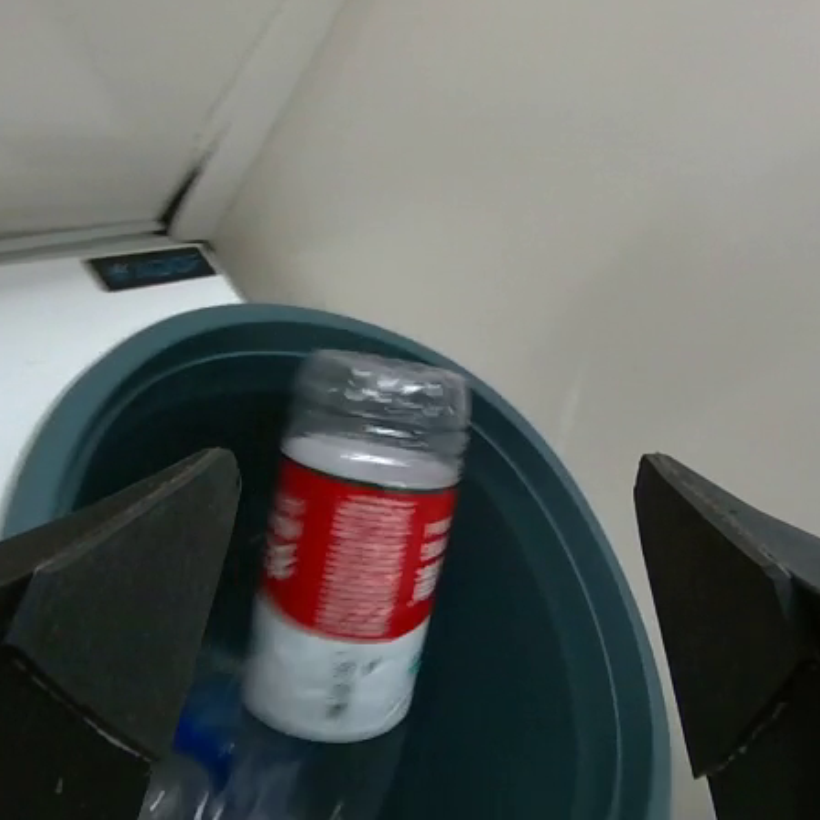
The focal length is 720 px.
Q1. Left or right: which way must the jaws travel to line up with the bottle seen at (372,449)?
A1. left

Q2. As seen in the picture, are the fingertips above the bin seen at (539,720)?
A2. yes

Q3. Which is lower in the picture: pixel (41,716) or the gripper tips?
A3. pixel (41,716)

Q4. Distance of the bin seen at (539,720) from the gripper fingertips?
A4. 8.2 inches

